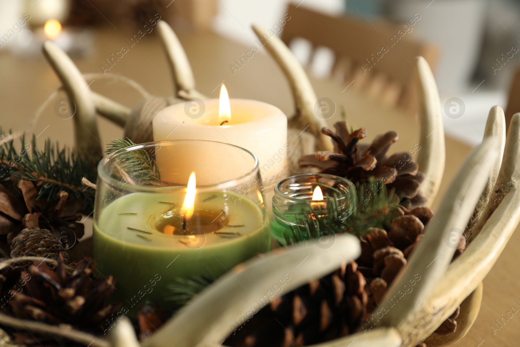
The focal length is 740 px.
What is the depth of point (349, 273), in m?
0.344
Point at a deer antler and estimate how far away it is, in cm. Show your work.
Position in the image: (430, 130)
Edge pixels: (422, 57), (432, 202)
Size in the image = √((432 - 422)² + (202 - 57)²) = 145 px
Physical size ≈ 9.2 cm
Depth = focal length × physical size / size in the image = 740 × 9.2 / 145 = 47.0 cm
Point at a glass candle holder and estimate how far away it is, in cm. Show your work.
Position in the image: (175, 216)
Edge pixels: (95, 257), (258, 174)
Size in the image = √((258 - 95)² + (257 - 174)²) = 183 px
Physical size ≈ 9.1 cm
Depth = focal length × physical size / size in the image = 740 × 9.1 / 183 = 36.8 cm
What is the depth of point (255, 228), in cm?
36.9
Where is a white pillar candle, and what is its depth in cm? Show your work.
Position in the image: (232, 130)
Edge pixels: (156, 116), (288, 144)
Size in the image = √((288 - 156)² + (144 - 116)²) = 135 px
Physical size ≈ 8.0 cm
Depth = focal length × physical size / size in the image = 740 × 8.0 / 135 = 43.9 cm
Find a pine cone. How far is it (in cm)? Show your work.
Position in the image: (369, 163)
Edge pixels: (305, 155), (422, 181)
Size in the image = √((422 - 305)² + (181 - 155)²) = 120 px
Physical size ≈ 7.3 cm
Depth = focal length × physical size / size in the image = 740 × 7.3 / 120 = 45.0 cm
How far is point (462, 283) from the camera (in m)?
0.339
